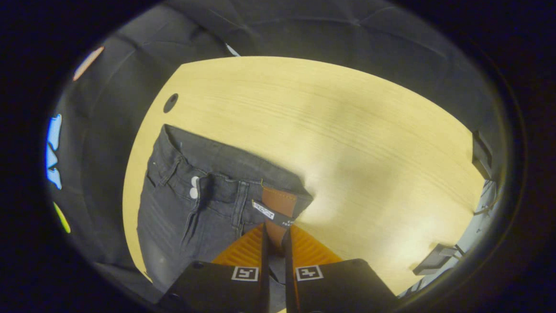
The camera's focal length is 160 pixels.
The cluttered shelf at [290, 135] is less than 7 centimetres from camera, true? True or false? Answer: No cluttered shelf visible
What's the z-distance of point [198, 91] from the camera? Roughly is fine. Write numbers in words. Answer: Twenty-five centimetres
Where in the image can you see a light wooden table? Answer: [352, 130]
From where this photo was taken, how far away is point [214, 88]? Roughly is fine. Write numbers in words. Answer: Twenty-four centimetres
